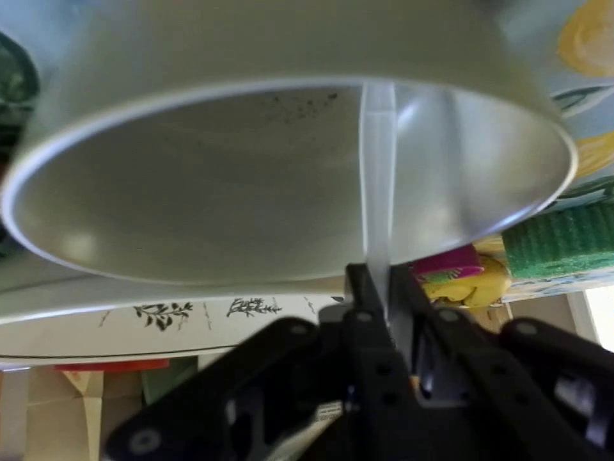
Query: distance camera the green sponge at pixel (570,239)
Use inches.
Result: I'd estimate 14.3 inches.
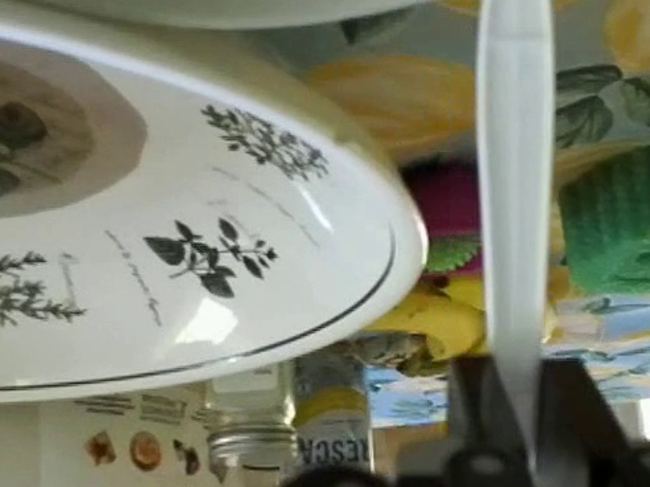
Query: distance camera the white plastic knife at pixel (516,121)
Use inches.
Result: I'd estimate 5.9 inches.
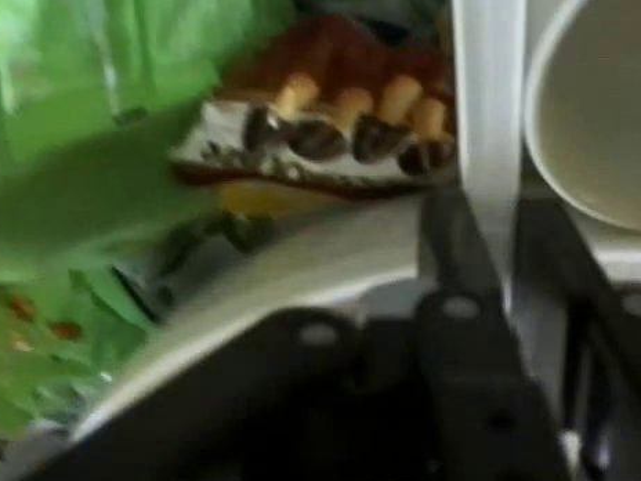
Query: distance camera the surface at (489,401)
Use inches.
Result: I'd estimate 4.0 inches.
